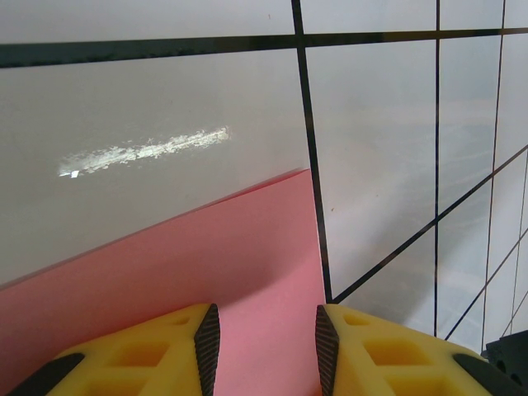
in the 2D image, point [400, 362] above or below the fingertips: below
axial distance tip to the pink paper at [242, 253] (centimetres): 1.3
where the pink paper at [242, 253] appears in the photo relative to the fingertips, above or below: above
